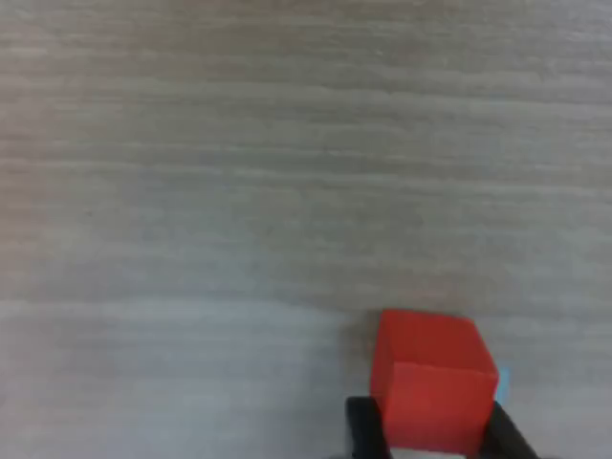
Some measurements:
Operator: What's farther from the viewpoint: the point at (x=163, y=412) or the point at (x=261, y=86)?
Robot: The point at (x=163, y=412)
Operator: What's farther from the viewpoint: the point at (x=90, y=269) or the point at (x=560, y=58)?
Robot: The point at (x=90, y=269)
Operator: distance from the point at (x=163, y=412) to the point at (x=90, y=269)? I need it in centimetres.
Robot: 5.1cm
